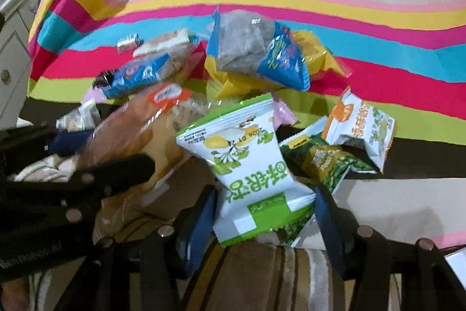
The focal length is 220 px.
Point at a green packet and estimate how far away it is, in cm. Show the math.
Location: (260, 198)
Edge pixels: (221, 109), (271, 230)
Size in pixels = sqrt((271 - 221)^2 + (230 - 109)^2) = 131 px
Real size: about 7.1 cm
Distance from the camera = focal length * real size / size in pixels = 220 * 7.1 / 131 = 11.9 cm
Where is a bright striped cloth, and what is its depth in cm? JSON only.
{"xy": [426, 45], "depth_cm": 26.3}
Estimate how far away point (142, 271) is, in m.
0.052
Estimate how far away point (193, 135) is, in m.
0.115
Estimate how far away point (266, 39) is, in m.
0.156
